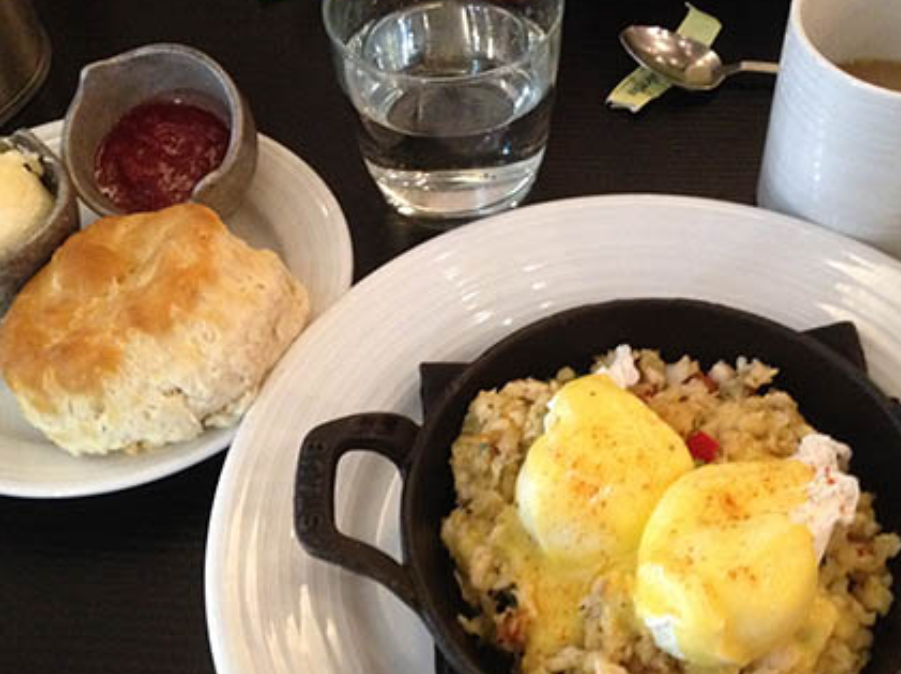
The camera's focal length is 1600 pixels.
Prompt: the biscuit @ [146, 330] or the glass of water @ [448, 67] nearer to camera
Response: the biscuit

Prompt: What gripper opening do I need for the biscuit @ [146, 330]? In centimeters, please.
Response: about 9.0 cm

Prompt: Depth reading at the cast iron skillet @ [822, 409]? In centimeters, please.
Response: about 46.0 cm

